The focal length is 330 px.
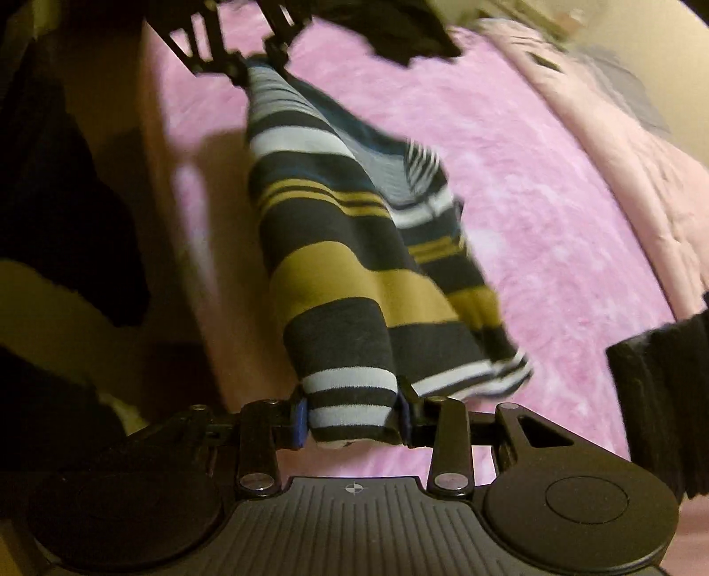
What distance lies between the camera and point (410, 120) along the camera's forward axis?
0.464 meters

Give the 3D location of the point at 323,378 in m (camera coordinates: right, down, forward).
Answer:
(-0.009, 0.025, 0.103)

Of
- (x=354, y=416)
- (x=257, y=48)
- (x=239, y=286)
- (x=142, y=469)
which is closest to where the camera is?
(x=142, y=469)

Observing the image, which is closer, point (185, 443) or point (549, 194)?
point (185, 443)

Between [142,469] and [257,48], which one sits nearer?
[142,469]

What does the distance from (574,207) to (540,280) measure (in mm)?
315

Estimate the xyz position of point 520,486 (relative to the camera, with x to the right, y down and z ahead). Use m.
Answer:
(0.033, 0.036, 0.050)

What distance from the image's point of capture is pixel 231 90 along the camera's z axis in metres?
0.351

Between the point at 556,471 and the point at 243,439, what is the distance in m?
0.071

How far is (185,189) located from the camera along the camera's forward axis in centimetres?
30.1

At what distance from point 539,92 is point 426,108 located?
2.417 feet

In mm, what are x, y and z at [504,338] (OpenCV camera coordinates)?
(145, 35, 289)

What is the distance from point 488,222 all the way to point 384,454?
334 millimetres

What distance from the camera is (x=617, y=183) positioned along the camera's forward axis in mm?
714

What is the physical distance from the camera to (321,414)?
99 mm

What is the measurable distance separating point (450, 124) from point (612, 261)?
0.464 metres

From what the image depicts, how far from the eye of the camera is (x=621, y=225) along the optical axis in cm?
67.7

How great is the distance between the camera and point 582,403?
0.357 meters

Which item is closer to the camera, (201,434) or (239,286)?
(201,434)

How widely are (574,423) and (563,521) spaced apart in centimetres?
41.1

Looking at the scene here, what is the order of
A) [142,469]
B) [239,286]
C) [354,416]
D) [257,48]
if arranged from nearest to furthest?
1. [142,469]
2. [354,416]
3. [239,286]
4. [257,48]

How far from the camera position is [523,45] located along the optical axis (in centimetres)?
89.3

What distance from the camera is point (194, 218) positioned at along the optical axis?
0.297 meters
